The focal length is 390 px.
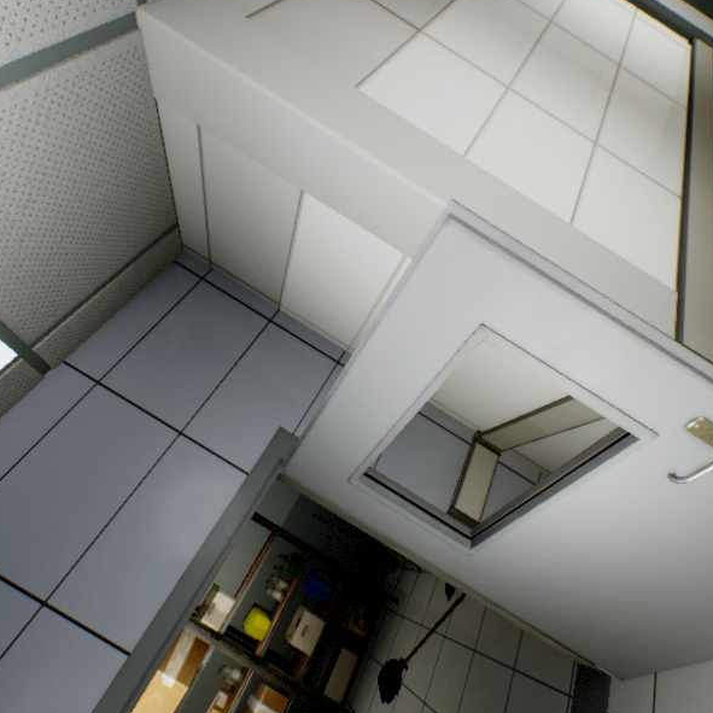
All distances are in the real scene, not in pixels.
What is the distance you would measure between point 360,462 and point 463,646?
2.58 meters

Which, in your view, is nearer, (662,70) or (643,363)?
(643,363)

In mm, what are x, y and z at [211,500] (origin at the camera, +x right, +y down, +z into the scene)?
(-705, 698, 1900)

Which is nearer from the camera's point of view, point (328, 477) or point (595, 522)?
point (595, 522)

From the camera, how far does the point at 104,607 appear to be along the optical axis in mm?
1634

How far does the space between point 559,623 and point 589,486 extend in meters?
0.95

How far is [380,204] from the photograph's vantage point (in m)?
1.42

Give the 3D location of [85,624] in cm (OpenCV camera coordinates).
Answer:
(-110, 109, 160)

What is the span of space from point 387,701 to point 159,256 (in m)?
4.36

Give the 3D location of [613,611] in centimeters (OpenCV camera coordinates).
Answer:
(115, 113, 174)

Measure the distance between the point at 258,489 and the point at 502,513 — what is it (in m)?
1.16

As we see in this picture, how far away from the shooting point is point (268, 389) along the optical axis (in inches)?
86.6

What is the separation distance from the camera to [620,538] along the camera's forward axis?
151cm

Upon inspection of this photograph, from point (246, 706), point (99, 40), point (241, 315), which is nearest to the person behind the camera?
point (99, 40)

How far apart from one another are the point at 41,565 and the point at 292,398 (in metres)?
1.28

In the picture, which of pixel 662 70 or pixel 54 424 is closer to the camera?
pixel 54 424

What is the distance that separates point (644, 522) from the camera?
144cm

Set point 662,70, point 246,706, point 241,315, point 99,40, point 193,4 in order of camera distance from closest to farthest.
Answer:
point 99,40, point 193,4, point 241,315, point 662,70, point 246,706

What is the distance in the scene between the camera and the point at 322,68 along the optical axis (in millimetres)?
1426

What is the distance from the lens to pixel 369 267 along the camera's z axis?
5.73 feet

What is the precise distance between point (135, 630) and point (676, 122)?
378 centimetres

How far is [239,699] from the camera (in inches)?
155

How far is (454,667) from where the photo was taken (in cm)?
319
